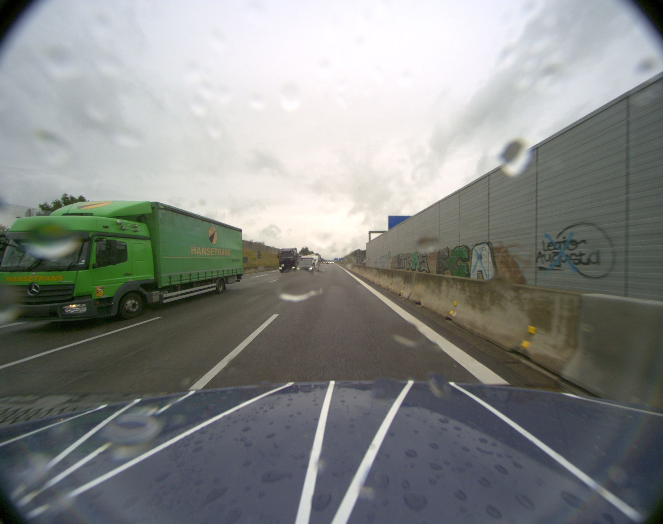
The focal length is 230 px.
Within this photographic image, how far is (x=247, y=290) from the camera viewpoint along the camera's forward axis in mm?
14472

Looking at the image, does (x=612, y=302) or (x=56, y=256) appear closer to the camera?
(x=612, y=302)

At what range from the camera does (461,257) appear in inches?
411

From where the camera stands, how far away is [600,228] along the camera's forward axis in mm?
4962

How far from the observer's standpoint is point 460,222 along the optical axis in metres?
10.4

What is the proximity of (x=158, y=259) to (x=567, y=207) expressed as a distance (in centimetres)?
1193

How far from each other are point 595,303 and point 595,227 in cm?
165

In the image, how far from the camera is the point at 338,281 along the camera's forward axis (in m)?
18.8

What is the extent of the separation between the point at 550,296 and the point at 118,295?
11.7m

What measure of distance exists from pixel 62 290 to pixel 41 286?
595 mm

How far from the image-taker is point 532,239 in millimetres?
6635

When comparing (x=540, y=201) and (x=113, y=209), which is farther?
(x=113, y=209)

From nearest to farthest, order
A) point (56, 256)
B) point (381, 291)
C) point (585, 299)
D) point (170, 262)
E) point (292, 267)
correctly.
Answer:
point (585, 299) < point (56, 256) < point (170, 262) < point (381, 291) < point (292, 267)

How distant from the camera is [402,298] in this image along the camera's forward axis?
9.08 m

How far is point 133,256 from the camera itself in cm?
701

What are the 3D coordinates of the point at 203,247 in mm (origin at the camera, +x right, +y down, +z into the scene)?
(-5828, -756, 10481)

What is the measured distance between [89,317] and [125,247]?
2.08 metres

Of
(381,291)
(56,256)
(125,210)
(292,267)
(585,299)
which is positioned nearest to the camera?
(585,299)

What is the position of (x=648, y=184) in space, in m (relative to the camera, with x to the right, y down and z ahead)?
(5.73, -1.46, 4.23)

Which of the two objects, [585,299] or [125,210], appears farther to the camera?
[125,210]

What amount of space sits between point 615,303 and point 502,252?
341cm

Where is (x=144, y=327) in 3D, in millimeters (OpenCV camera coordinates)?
(-5205, 1741, 6446)

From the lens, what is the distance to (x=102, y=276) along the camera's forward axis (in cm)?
606
